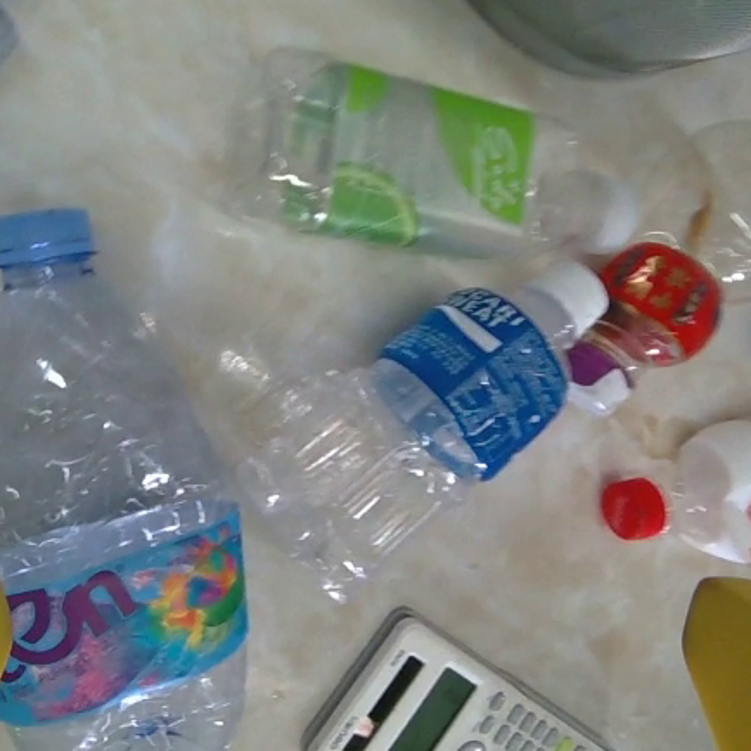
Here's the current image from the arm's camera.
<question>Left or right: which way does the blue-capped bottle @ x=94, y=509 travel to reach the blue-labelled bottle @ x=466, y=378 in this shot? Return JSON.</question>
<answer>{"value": "right"}</answer>
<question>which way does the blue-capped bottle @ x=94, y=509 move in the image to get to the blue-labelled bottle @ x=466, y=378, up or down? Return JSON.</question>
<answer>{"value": "up"}</answer>
